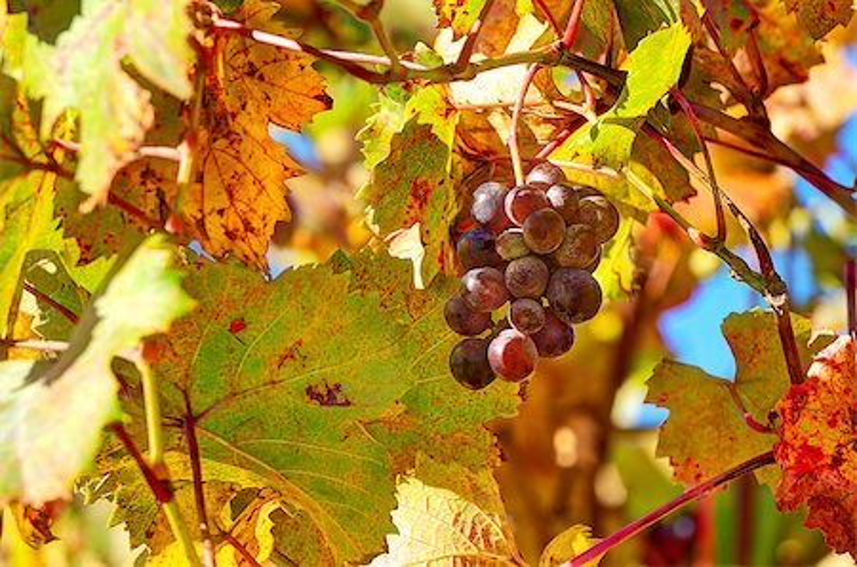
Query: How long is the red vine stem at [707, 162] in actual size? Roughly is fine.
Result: 5 centimetres end to end.
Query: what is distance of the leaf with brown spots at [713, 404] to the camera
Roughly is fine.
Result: Roughly 90 centimetres.
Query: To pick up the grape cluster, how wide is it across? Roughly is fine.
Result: Around 5 centimetres across.
